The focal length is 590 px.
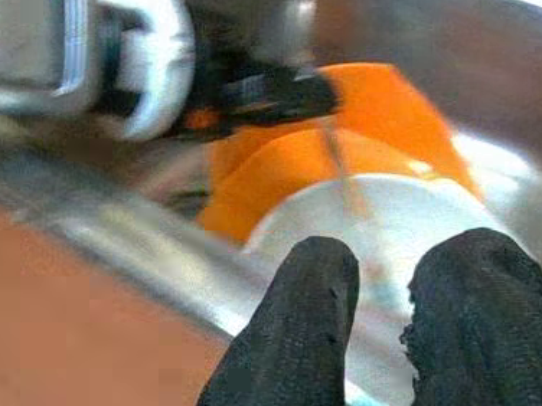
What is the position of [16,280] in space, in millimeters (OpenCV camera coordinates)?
(-82, 25, 198)

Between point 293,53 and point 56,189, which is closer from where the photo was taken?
point 56,189

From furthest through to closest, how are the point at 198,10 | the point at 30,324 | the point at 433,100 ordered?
the point at 433,100, the point at 198,10, the point at 30,324

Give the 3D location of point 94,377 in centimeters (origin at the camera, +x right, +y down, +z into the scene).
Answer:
(-4.9, 4.9, 16.9)

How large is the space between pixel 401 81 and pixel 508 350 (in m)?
0.398

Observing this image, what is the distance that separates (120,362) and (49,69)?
0.387 ft

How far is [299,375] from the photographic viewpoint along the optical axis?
6.7cm

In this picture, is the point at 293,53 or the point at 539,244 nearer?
the point at 539,244

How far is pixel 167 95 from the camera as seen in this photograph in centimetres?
25.4

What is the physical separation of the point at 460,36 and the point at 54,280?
407 mm

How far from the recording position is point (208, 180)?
477 mm

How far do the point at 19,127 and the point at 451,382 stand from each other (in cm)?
23.3

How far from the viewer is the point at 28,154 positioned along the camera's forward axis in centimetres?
24.3

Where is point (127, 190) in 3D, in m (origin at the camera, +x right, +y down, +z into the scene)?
(-0.054, -0.004, 0.228)

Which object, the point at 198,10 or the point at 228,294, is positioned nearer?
the point at 228,294

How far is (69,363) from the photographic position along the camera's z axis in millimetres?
173

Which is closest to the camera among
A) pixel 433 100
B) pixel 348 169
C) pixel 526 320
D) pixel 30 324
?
pixel 526 320

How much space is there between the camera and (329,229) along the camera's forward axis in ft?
1.163

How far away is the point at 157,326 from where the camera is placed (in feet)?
0.603

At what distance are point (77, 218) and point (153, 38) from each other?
8.5 centimetres

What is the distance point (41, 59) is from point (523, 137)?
386mm

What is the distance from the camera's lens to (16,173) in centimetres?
23.4

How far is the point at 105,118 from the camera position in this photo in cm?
26.8
